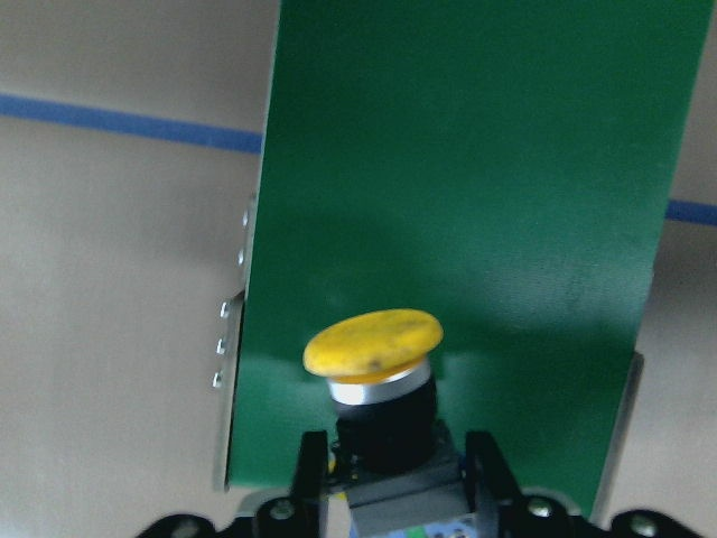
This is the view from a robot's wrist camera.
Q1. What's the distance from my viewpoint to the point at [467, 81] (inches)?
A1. Looks like 7.0 in.

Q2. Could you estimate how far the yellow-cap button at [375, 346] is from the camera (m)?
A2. Maybe 0.144 m.

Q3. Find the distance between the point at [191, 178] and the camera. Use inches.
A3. That's 10.1 in.

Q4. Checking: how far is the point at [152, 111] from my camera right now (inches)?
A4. It's about 9.9 in away.

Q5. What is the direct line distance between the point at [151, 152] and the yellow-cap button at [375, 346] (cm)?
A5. 17.2 cm

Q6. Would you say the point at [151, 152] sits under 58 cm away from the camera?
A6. Yes

